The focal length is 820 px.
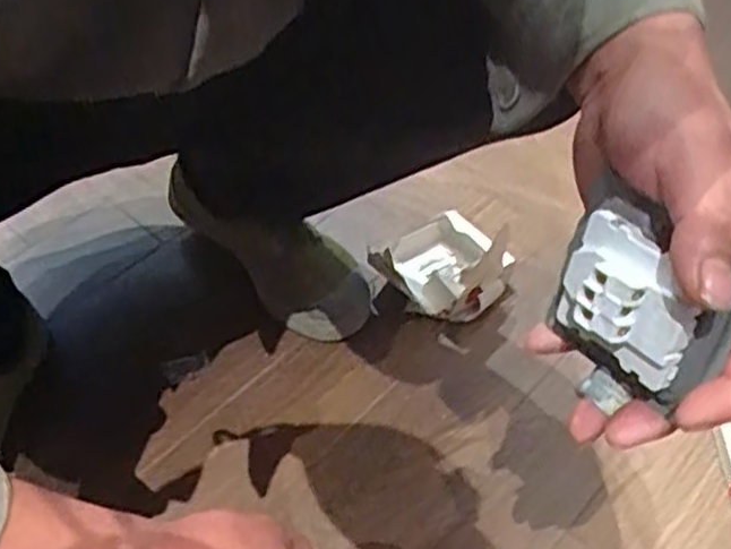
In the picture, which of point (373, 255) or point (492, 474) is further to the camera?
point (373, 255)

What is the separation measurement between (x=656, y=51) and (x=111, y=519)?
32.4 centimetres

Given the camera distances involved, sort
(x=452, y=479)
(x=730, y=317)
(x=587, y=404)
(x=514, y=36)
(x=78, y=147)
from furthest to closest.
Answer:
1. (x=452, y=479)
2. (x=78, y=147)
3. (x=514, y=36)
4. (x=587, y=404)
5. (x=730, y=317)

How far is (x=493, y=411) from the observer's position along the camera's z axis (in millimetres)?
794

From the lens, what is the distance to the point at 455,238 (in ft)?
3.040

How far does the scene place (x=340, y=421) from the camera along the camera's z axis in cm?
79.2

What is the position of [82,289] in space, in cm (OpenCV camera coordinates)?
(-33.5, 1.7, 96.6)

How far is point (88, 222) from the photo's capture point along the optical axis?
98.6cm

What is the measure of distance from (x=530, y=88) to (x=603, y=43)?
0.221ft

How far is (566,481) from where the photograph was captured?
741 mm

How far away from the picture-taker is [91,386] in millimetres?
799

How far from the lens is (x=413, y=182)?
92.9cm

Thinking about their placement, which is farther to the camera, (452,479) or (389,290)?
(389,290)

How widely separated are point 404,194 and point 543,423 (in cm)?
31.3

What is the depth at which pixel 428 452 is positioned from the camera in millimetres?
762

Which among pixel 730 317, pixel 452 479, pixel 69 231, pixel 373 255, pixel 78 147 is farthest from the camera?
pixel 69 231

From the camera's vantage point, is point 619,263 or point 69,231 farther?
point 69,231

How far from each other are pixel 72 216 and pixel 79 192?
0.070m

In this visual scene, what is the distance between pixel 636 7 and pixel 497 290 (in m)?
0.513

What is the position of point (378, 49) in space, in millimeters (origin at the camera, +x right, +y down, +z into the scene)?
(10, -177, 643)

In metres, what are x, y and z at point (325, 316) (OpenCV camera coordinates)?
(-0.041, 0.043, 0.835)

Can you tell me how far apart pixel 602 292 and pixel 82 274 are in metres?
0.776

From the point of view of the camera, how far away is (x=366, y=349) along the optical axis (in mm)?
853
